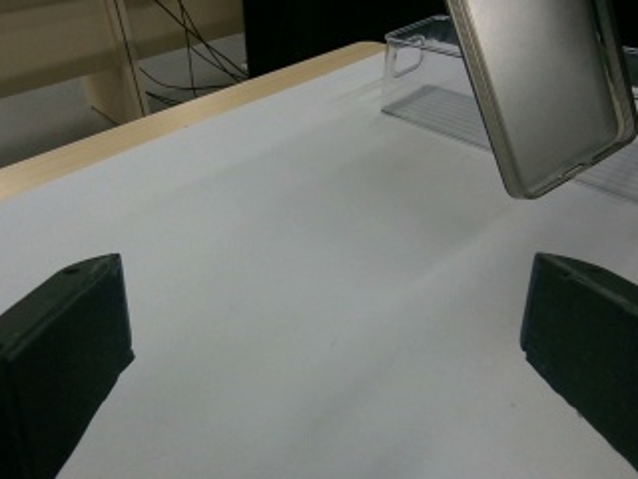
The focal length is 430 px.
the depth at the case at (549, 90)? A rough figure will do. 0.22 m.
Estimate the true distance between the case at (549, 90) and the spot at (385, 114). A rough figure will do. 0.25 m.
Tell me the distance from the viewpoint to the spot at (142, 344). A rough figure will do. 0.23 m.
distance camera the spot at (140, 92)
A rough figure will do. 1.64 m.
